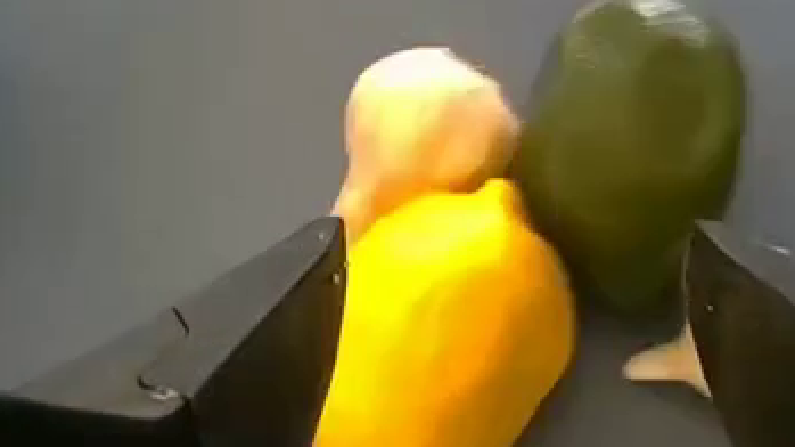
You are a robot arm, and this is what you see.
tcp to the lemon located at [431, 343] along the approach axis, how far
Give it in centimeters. Approx. 1.5 cm.
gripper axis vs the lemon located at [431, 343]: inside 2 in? Yes
